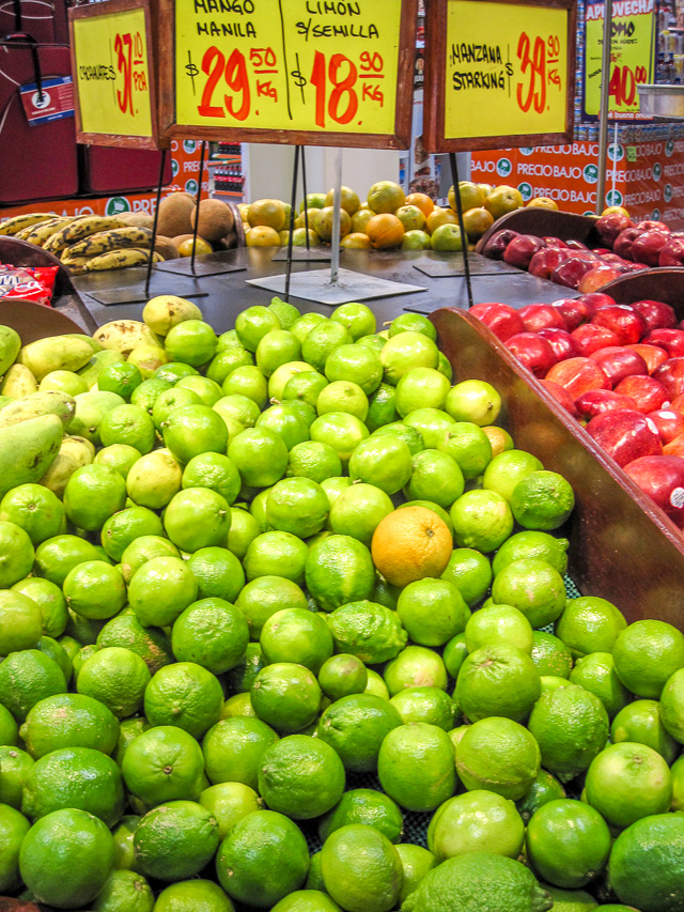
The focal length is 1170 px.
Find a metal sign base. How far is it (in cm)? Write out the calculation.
Location: (339, 289)
Opposite edges: (247, 282), (426, 289)
Size in pixels = √((426 - 247)² + (289 - 282)²) = 179 px
Actual size ≈ 22.7 cm
Distance from the camera = focal length · actual size / size in pixels = 1170 · 22.7 / 179 = 148.4 cm
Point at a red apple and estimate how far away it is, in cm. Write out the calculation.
Location: (625, 435)
Opposite edges: (587, 424), (662, 446)
Size in pixels = √((662 - 587)² + (446 - 424)²) = 78 px
Actual size ≈ 7.2 cm
Distance from the camera = focal length · actual size / size in pixels = 1170 · 7.2 / 78 = 108.0 cm
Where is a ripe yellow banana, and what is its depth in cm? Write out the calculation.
Location: (111, 241)
Opposite edges: (65, 251), (151, 233)
Size in pixels = √((151 - 65)² + (251 - 233)²) = 88 px
Actual size ≈ 13.0 cm
Distance from the camera = focal length · actual size / size in pixels = 1170 · 13.0 / 88 = 172.8 cm
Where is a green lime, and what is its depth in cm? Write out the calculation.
Location: (74, 785)
Opposite edges: (24, 784), (122, 786)
Size in pixels = √((122 - 24)² + (786 - 784)²) = 98 px
Actual size ≈ 7.1 cm
Distance from the camera = focal length · actual size / size in pixels = 1170 · 7.1 / 98 = 84.8 cm
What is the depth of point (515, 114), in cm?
133.5
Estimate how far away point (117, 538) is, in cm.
98.2
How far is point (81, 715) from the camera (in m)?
0.868
